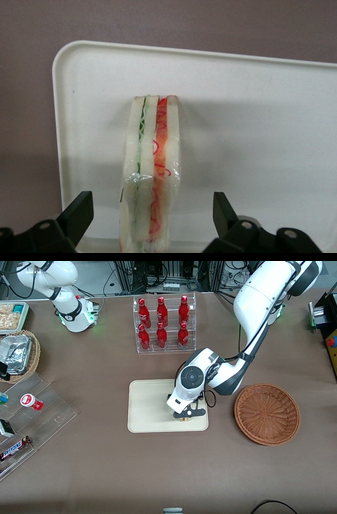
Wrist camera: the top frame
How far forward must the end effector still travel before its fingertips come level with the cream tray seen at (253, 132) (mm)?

86 mm along the approach axis.

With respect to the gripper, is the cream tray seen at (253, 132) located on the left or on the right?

Right.

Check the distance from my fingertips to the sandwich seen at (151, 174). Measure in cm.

2.6 cm.

